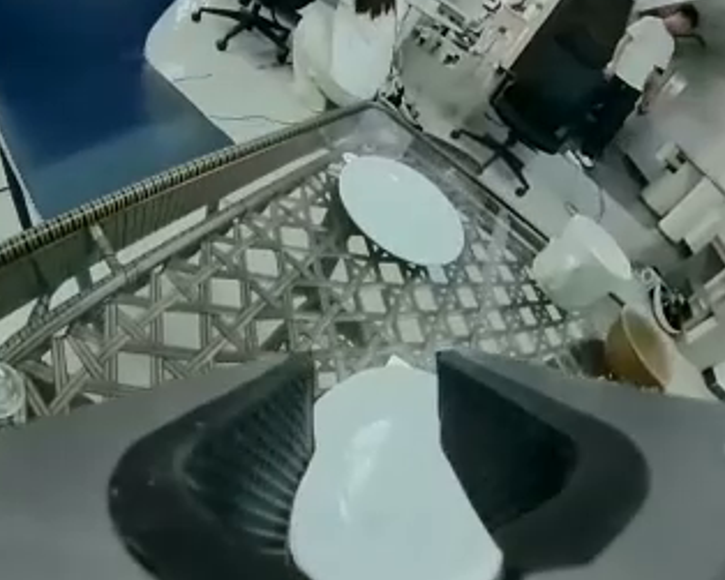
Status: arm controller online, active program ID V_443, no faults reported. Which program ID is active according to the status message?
V_443
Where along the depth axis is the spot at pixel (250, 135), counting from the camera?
1.31 meters
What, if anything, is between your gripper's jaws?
A smooth, glossy white object is between the jaws.
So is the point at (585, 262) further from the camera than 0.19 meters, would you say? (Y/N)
Y
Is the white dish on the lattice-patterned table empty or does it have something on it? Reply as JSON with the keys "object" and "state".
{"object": "white dish", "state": "empty"}
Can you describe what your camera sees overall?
A glass-topped table with a woven lattice pattern fills the middle of the view, with a white oval-looking dish and other items on or near it. Dark gripper jaws are in the foreground with a glossy white object between them. Behind the table is a room with black office chairs, desks, a large blue surface and a couple of people.
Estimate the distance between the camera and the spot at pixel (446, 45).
2.74 meters
